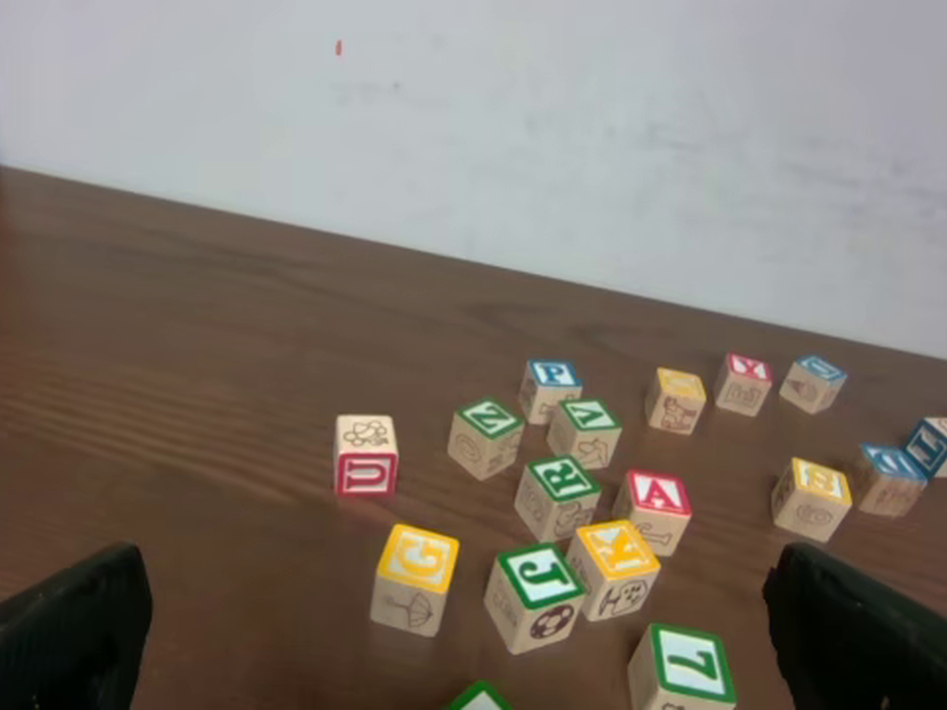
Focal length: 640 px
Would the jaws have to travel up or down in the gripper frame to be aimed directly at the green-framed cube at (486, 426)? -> Move down.
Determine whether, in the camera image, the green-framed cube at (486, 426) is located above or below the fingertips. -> In the camera image, the green-framed cube at (486, 426) is above the fingertips.
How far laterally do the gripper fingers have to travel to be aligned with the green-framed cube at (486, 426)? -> Estimate: 1.8 cm to the right.
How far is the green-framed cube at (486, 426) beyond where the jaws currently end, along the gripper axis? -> That'd be 22.8 cm.
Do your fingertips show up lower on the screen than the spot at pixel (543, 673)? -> No.
